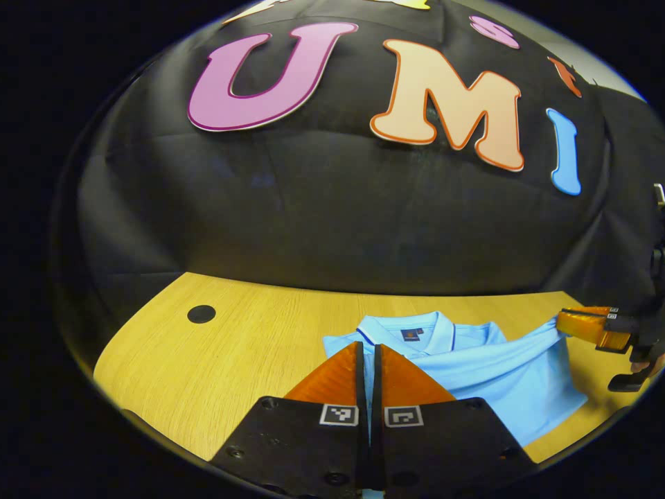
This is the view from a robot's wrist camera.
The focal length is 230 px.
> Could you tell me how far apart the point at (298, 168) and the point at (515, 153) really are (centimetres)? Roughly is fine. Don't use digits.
Forty-two centimetres.
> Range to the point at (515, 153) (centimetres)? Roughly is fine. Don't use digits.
Twenty-nine centimetres.
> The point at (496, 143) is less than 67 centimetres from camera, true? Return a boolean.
True
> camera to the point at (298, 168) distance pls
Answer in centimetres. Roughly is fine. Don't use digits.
Thirty-three centimetres.
